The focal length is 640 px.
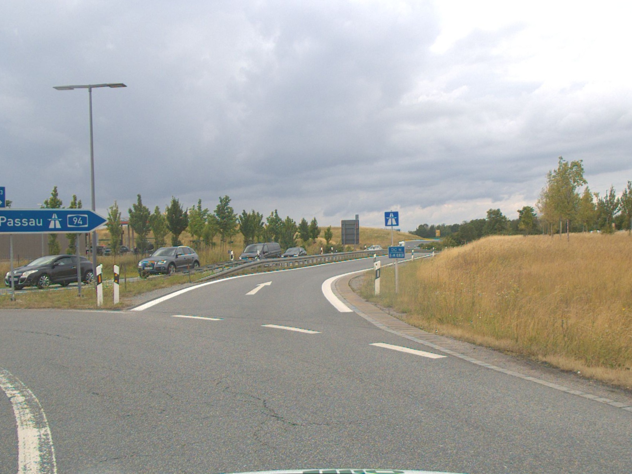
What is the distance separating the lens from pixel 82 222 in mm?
20943

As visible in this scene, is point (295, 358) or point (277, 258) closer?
point (295, 358)

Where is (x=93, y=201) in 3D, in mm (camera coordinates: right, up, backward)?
(-7947, 1198, -22765)

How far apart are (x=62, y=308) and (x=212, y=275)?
1246cm

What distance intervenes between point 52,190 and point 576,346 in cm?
4587

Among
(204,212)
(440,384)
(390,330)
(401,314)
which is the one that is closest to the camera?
(440,384)

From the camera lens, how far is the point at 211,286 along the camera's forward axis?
23956mm

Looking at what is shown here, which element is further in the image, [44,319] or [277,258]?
[277,258]

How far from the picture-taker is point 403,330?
11097mm

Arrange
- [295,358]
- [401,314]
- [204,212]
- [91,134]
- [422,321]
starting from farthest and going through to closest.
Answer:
[204,212] > [91,134] > [401,314] > [422,321] > [295,358]

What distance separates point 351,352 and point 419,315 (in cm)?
458

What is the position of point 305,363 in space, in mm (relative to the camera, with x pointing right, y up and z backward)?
(-139, -1519, -8066)

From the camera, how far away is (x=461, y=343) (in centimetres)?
943

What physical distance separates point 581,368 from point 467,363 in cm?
130

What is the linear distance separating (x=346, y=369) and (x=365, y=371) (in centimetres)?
23

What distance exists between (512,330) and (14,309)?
13.5 meters

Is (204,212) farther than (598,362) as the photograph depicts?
Yes

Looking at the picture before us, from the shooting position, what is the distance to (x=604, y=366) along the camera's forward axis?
279 inches

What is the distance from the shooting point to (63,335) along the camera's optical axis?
11.1 meters

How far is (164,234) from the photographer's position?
249 ft

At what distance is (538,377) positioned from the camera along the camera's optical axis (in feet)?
22.9

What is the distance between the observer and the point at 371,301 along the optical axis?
16592 mm

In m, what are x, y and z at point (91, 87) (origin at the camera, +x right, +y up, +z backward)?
(-8.00, 5.07, -22.79)
